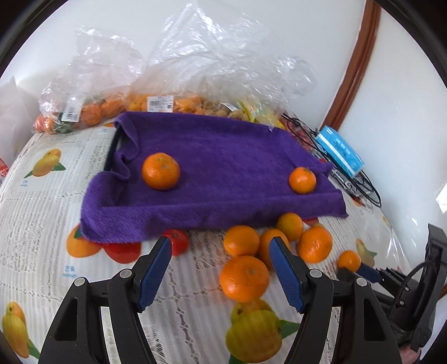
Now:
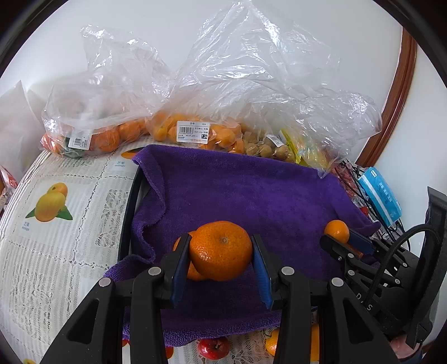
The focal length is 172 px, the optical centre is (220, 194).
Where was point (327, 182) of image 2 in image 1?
[280, 136]
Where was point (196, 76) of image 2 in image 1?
[160, 57]
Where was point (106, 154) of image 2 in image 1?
[91, 126]
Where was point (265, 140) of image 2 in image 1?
[221, 107]
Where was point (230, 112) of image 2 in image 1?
[190, 86]
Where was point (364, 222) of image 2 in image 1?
[316, 163]
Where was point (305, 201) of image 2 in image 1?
[257, 149]
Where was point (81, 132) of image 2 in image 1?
[73, 107]
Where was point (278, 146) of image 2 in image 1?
[232, 110]
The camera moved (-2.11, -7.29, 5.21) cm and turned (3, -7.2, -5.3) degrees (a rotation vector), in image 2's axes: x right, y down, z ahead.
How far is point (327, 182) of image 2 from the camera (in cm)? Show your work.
Match in image 1: (280, 136)
Lens distortion: too large to triangulate
Depth by eye ≈ 28.2 cm
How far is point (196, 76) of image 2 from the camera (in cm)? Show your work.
Match in image 1: (160, 57)
Lens distortion: too large to triangulate
Depth by eye ≈ 13.8 cm
